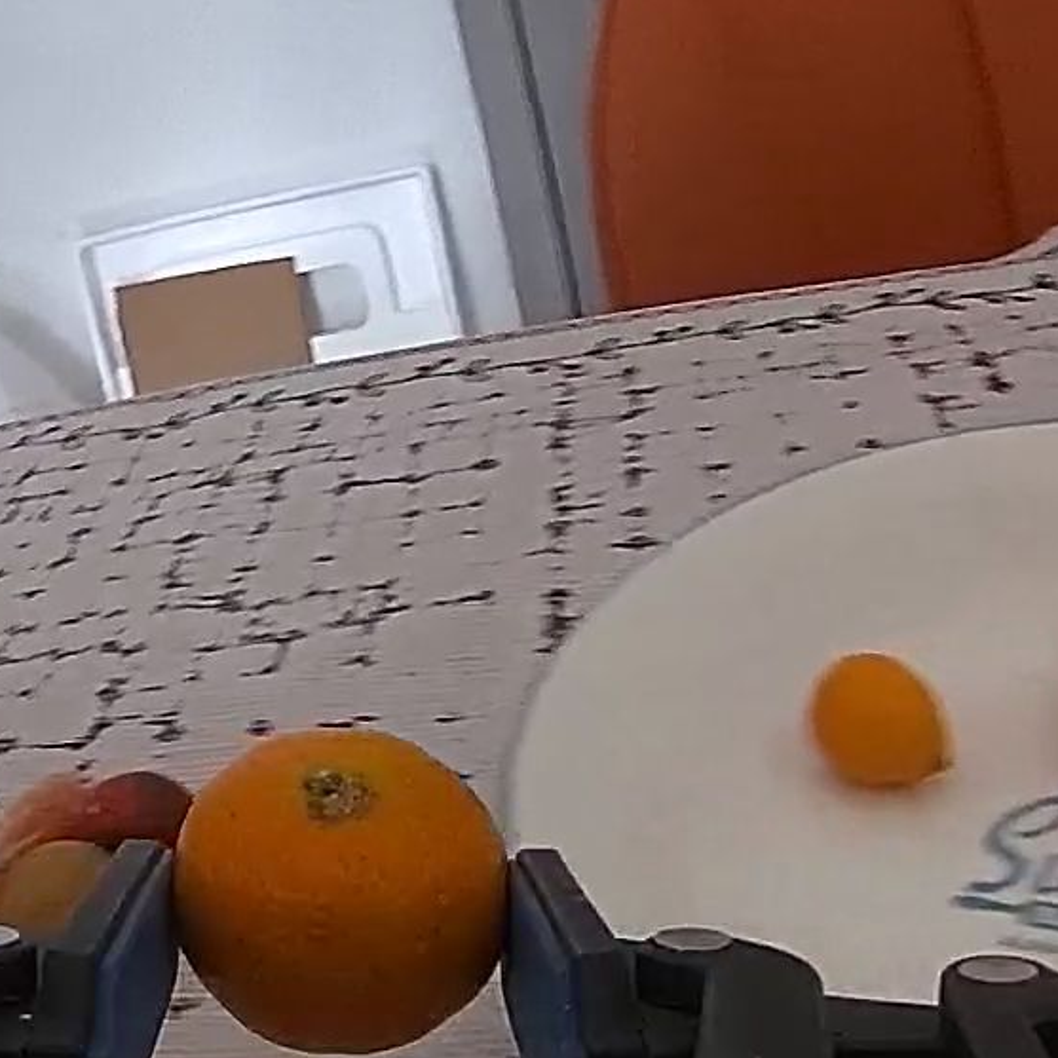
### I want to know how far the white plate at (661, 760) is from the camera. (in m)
About 0.245 m from the camera.

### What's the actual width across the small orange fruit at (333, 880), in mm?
It measures about 30 mm.

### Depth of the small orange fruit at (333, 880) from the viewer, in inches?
4.8 in.

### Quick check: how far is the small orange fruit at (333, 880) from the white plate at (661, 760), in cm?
Roughly 13.6 cm in a straight line.

